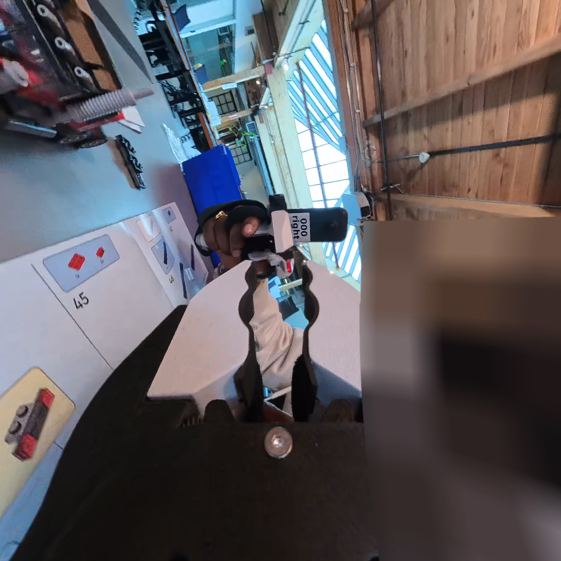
Comparing the assembly seen at (287, 267) and the open instruction booklet seen at (91, 303), the more distant object is the assembly.
Comparing the point at (104, 55) and the point at (555, 95), the more distant object is the point at (555, 95).
Comparing the point at (508, 187) and the point at (267, 510), the more distant object is the point at (508, 187).
Comparing the point at (510, 90) and the point at (270, 339), the more distant object is the point at (510, 90).
The straight-line distance between the point at (508, 187) and the open instruction booklet seen at (91, 303) is 3481 millimeters.
